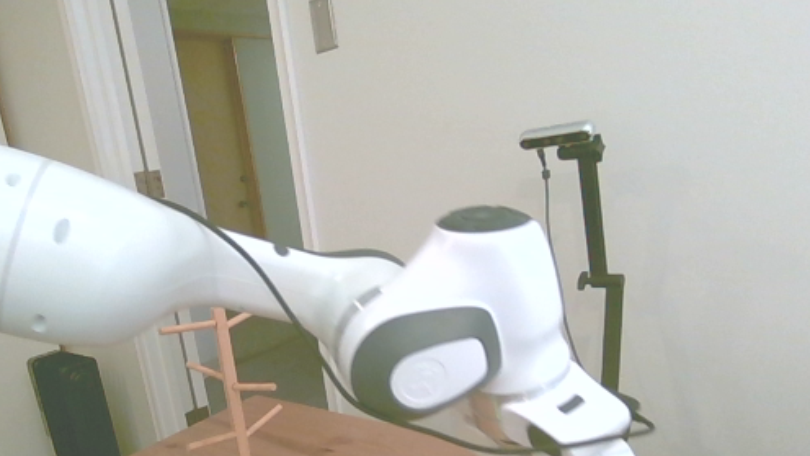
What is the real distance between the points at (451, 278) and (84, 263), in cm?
23.2
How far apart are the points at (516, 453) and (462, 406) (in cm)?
6.9
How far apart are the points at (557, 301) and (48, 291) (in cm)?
33.7
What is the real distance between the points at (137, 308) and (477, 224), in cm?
22.8
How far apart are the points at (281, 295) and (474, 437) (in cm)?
22.8
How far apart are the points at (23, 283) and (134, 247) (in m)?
0.062
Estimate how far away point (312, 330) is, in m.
0.546
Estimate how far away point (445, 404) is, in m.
0.448
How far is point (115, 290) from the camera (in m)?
0.371
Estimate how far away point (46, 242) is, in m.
0.348
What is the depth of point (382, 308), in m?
0.445
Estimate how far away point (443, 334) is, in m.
0.431
